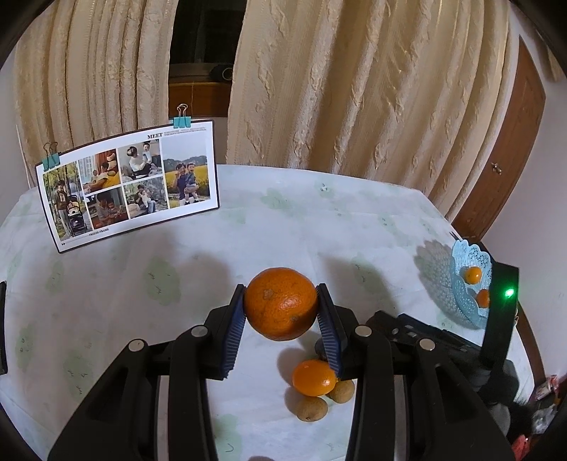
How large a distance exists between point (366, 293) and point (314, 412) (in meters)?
0.175

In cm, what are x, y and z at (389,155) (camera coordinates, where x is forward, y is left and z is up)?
(76.7, -44.1, 32.0)

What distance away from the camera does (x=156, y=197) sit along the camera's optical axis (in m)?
0.279

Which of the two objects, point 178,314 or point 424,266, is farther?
point 424,266

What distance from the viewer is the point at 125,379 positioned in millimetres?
46

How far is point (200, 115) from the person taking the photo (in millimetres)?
566

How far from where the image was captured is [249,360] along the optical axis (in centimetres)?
18.7

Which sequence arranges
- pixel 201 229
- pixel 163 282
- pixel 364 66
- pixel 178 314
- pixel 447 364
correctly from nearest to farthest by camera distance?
pixel 447 364 → pixel 178 314 → pixel 163 282 → pixel 201 229 → pixel 364 66

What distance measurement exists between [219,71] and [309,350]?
708mm

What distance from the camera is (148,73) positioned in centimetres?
34.7

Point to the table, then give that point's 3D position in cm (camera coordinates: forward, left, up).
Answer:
(248,248), at (29.5, 4.5, -2.0)

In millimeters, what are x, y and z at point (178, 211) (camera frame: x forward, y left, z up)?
(308, 158, 34)

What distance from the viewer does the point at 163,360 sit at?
0.061m

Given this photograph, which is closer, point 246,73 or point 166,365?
point 166,365

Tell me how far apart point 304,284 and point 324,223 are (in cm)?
27.2

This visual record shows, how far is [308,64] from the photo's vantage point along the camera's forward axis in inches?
16.36

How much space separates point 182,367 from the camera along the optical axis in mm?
54

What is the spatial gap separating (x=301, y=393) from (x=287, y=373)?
27 millimetres
